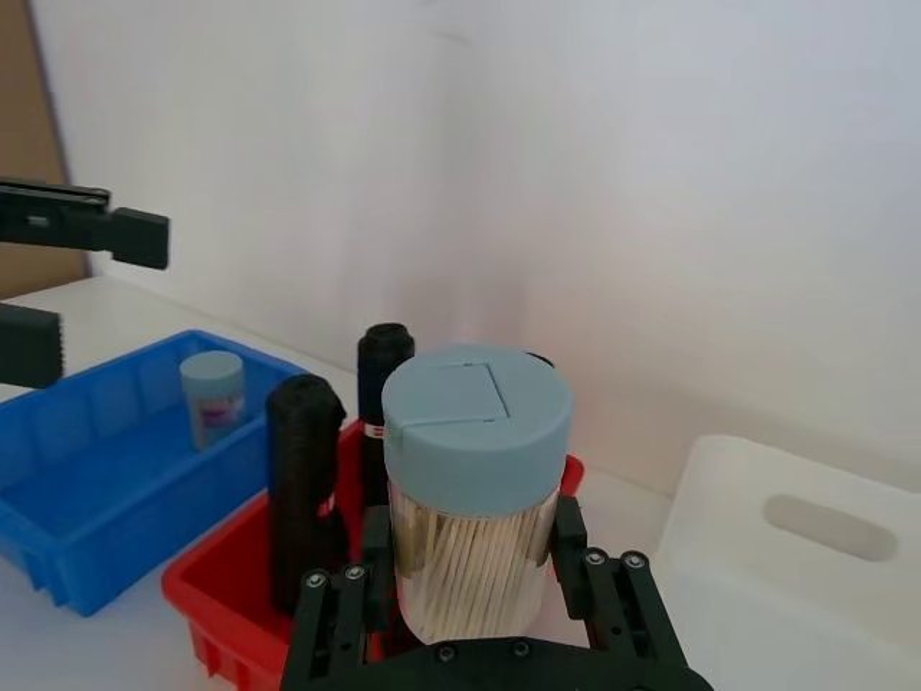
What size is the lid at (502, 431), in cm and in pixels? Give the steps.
Physical span ≈ 4.4 cm
Edge pixels: (386, 431), (569, 431)
Apparent span = 569 − 386 = 183 px
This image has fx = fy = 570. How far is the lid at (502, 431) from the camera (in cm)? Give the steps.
Depth = focal length × physical span / apparent span = 570 × 4.4 / 183 = 13.7 cm
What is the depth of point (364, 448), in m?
0.420
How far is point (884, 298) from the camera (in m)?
0.372
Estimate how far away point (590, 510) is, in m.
0.483
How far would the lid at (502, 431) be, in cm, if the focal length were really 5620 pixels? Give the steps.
Depth = focal length × physical span / apparent span = 5620 × 4.4 / 183 = 135.1 cm
